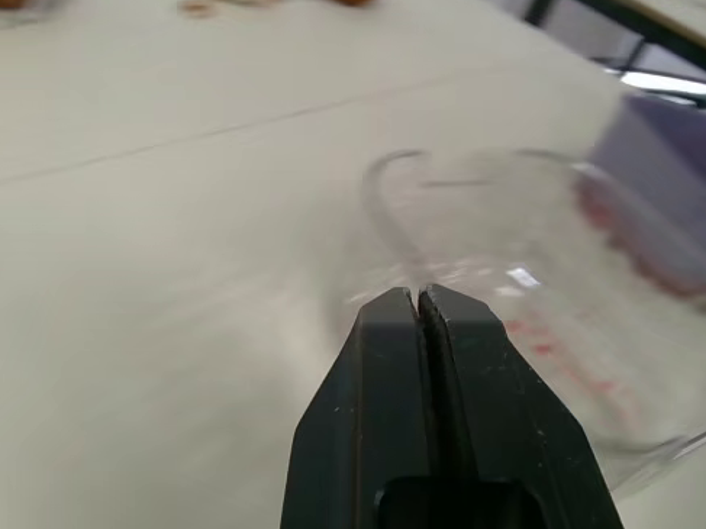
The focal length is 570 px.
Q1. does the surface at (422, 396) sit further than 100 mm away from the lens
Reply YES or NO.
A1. NO.

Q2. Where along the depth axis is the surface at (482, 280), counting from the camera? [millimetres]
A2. Around 304 mm.

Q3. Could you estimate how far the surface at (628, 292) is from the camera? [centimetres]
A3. Around 34.2 cm.

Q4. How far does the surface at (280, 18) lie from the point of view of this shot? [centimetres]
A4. Around 49.1 cm.

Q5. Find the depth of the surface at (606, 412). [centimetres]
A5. Around 26.3 cm.

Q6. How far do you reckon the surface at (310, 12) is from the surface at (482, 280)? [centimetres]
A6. Around 34.5 cm.

